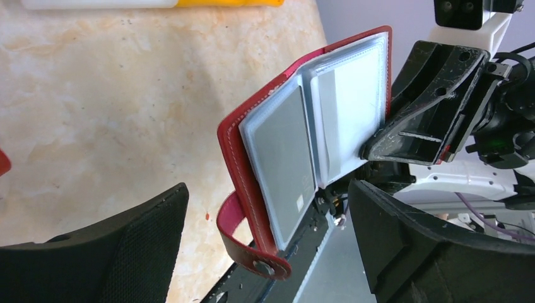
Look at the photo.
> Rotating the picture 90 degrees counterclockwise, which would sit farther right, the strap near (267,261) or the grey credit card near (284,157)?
The strap
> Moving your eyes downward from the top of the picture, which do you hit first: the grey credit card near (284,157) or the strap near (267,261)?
The grey credit card
